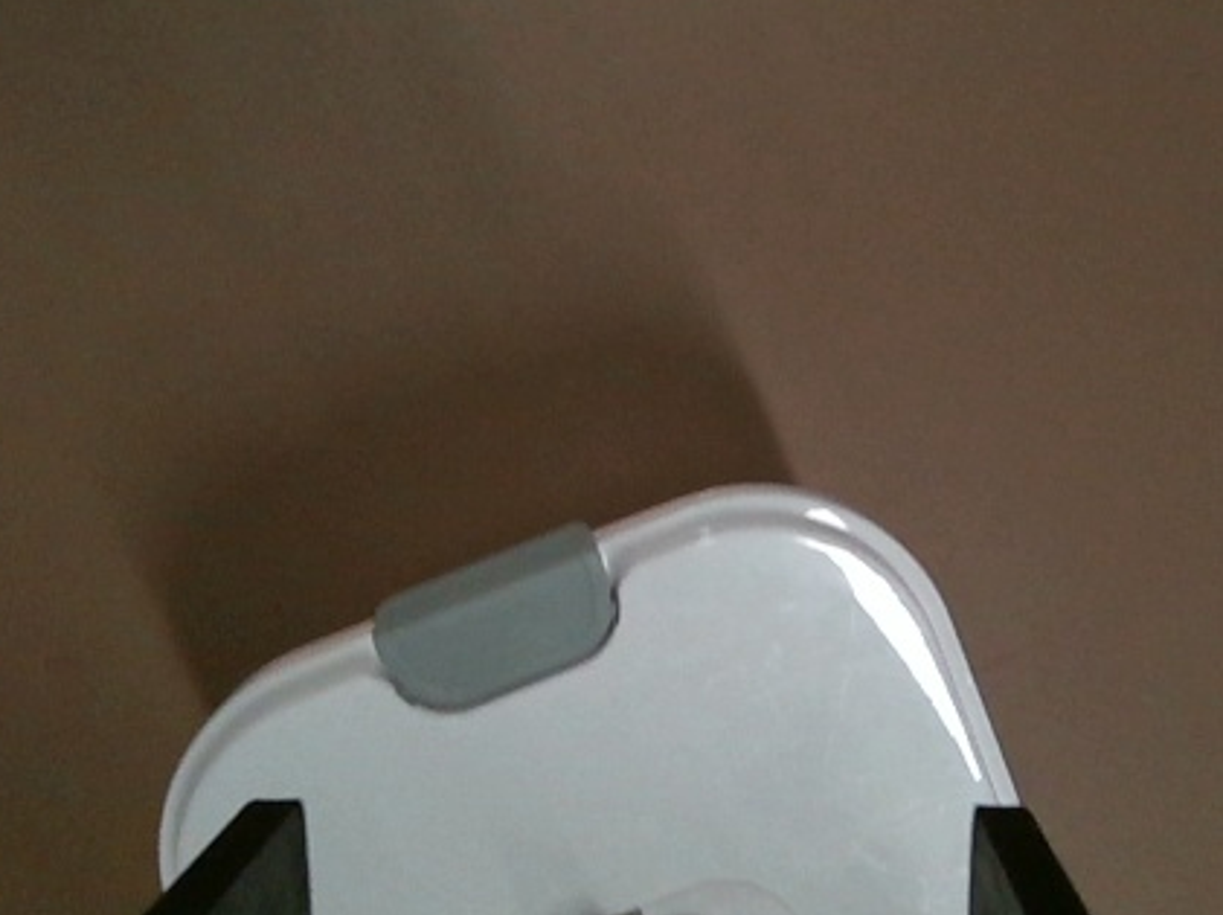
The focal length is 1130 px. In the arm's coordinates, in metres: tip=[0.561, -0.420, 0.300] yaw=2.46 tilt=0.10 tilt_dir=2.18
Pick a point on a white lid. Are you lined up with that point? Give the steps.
White lid: pixel (762, 774)
Going straight down, the gripper lands at: (620, 603)
Error right in the image ≈ 0.040 m
Error up in the image ≈ -0.054 m
Image right, in the arm's axes = (cos(yaw), sin(yaw)) = (cos(2.46), sin(2.46)) = (-0.777, 0.630)
Image up, in the arm's axes = (-sin(yaw), cos(yaw)) = (-0.630, -0.777)
Move = error right × image right + error up × image up = 0.040 × (-0.777, 0.630) + (-0.054) × (-0.630, -0.777) = (0.003, 0.067) m
New position = tip + move = (0.561, -0.420) + (0.003, 0.067) = (0.564, -0.353) m
Distance to move = √(0.003² + 0.067²) = 0.067 m
Lined up (within 0.02 m)? 0.067 ≥ 0.02, so no
